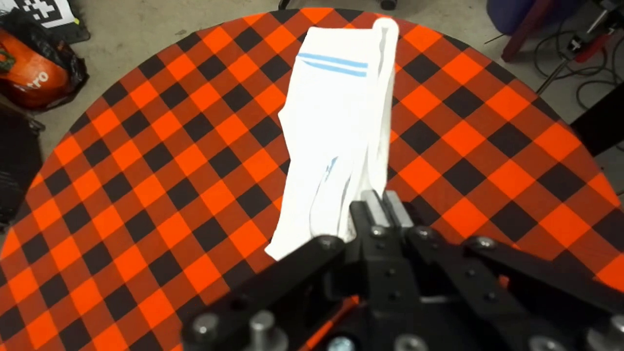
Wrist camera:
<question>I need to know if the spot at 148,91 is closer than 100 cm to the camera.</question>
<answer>Yep</answer>
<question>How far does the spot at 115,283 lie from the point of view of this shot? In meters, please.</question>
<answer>0.533</answer>
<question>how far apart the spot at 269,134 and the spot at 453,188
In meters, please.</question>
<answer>0.282</answer>
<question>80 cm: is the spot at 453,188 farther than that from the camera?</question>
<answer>Nope</answer>
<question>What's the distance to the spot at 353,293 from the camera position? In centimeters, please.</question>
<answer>12.7</answer>
